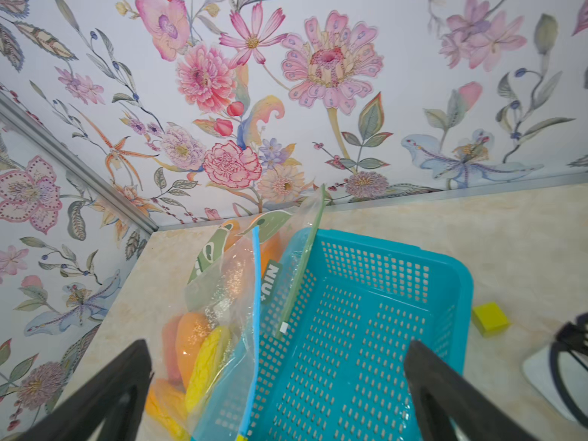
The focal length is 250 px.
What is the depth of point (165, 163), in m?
0.628
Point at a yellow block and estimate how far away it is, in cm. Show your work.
Position in the image: (490, 319)
Edges: (477, 327), (501, 310)
Size in the image = sqrt((501 - 477)^2 + (327 - 310)^2) = 29 px
Physical size ≈ 3.7 cm
Distance from the camera = focal length * physical size / size in the image = 250 * 3.7 / 29 = 31.9 cm
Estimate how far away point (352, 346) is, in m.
0.400
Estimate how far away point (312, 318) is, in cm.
45.2
